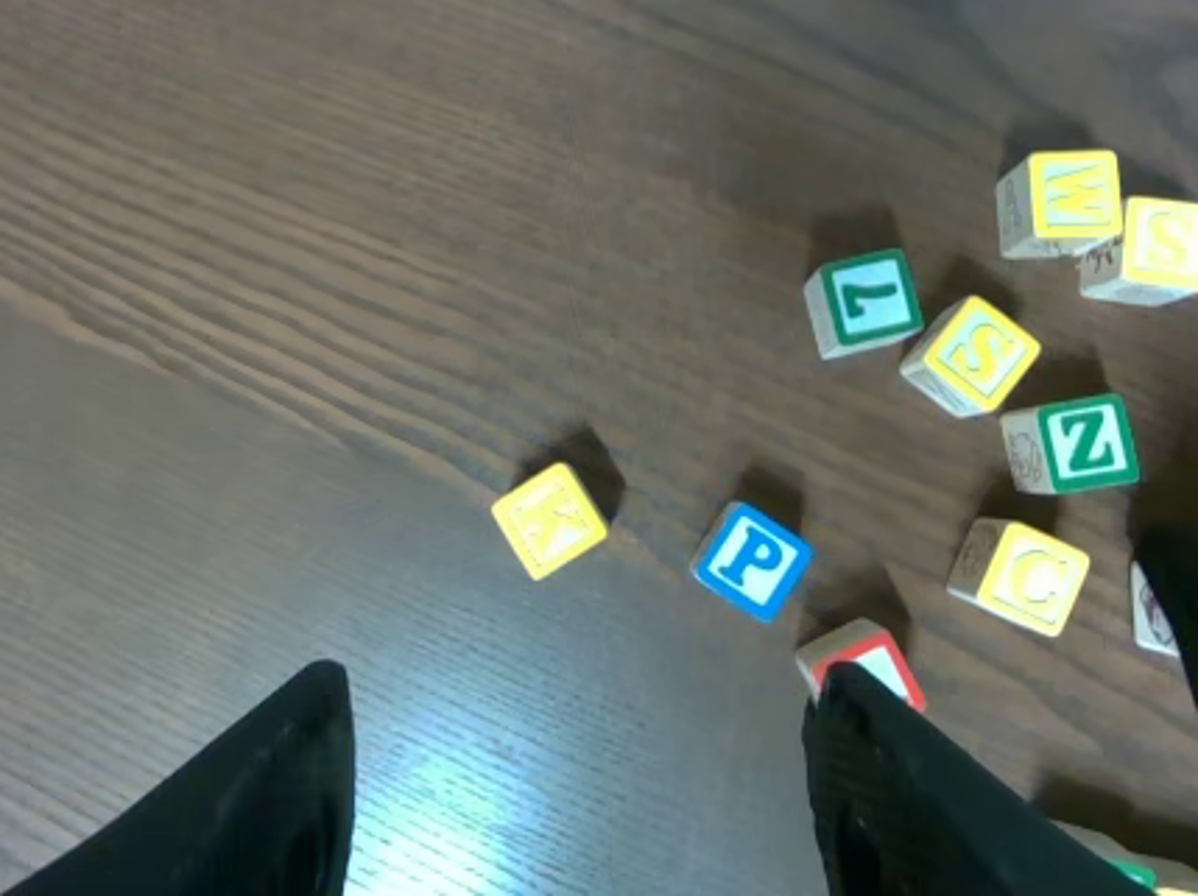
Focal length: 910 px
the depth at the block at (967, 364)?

30.8 cm.

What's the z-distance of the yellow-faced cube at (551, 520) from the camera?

31.1 cm.

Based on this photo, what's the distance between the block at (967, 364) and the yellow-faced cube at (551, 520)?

15.1 cm.

